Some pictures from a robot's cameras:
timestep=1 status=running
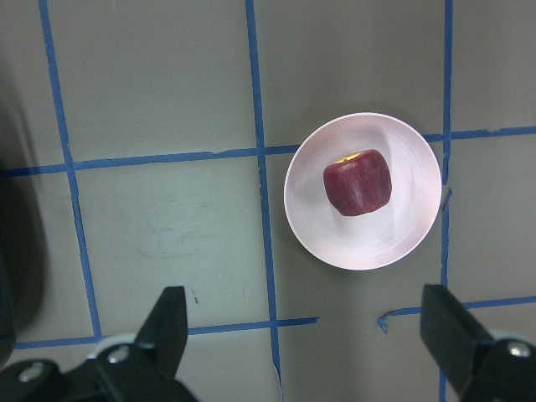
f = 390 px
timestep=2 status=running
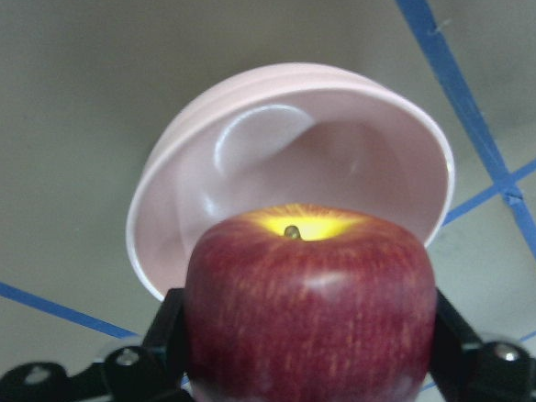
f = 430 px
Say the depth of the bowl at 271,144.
about 19.9cm
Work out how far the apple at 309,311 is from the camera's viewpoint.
about 10.7cm
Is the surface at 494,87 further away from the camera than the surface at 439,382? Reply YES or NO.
YES
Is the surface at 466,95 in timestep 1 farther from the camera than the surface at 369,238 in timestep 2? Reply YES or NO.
YES
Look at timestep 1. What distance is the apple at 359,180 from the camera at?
about 42.4cm
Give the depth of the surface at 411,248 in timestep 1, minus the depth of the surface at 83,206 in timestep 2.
29.8cm
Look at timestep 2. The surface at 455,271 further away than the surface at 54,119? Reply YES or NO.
YES
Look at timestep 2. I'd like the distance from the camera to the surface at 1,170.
about 18.2cm
